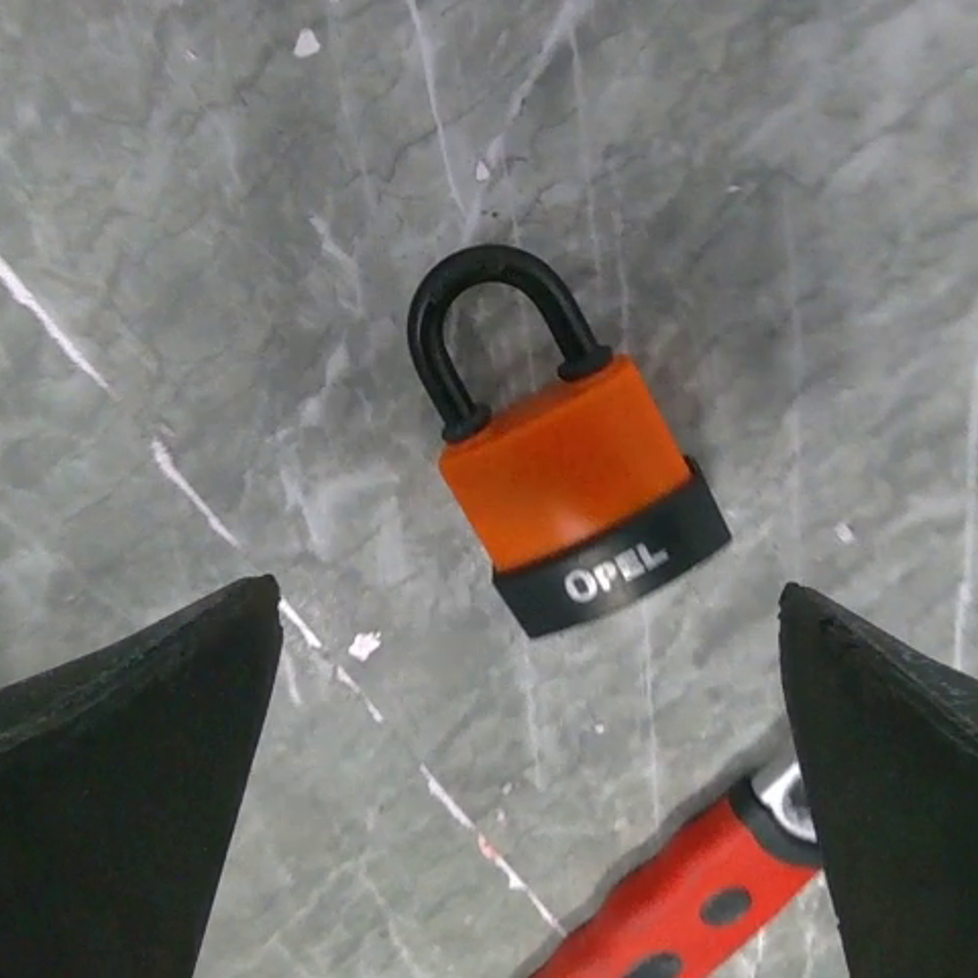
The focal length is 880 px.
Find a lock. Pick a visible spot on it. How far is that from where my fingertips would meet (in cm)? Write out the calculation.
Where the fingertips would meet: at (528, 598), depth ≈ 14.9 cm
Lock: at (575, 483), depth ≈ 16.4 cm
Forward = object depth - fingertip depth = 16.4 - 14.9 = 1.5 cm
Right of the fingertips ≈ 0.8 cm
Down from the fingertips ≈ -1.9 cm
Distance = √(forward² + right² + down²) = √(1.5² + 0.8² + (-1.9)²) = 2.5 cm
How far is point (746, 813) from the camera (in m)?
0.215
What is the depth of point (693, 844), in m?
0.221
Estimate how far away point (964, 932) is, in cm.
7.9
